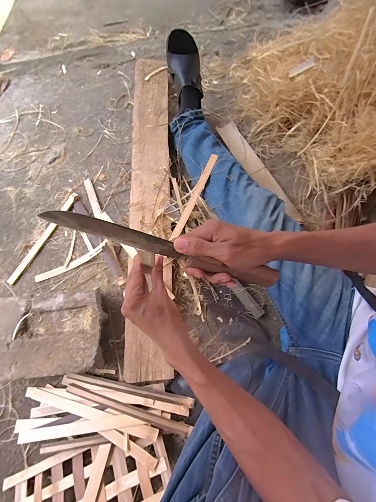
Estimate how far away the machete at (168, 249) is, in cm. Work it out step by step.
Endpoints: (39, 214), (277, 281)
Real size ≈ 32.0 cm
Size in pixels = sqrt((277 - 39)^2 + (281 - 214)^2) = 247 px
Focal length ≈ 230 px
Distance = focal length * real size / size in pixels = 230 * 32.0 / 247 = 29.8 cm
